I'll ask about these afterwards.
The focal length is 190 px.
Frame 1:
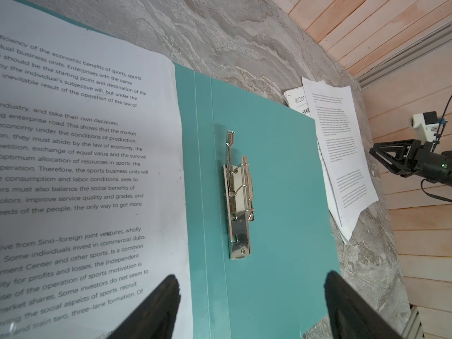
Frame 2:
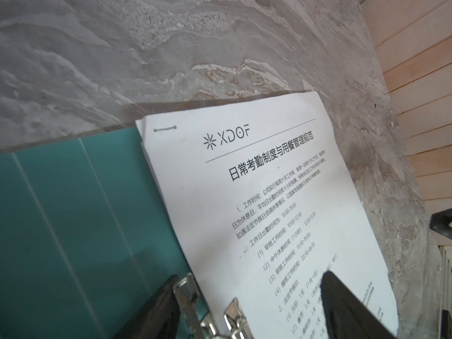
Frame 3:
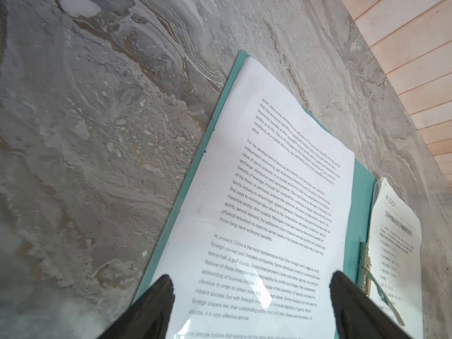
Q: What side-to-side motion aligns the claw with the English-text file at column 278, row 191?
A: right: 1.2 inches
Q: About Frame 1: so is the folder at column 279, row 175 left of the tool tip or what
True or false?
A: false
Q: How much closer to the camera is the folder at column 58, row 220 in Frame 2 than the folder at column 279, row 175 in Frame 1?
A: 8.0 inches
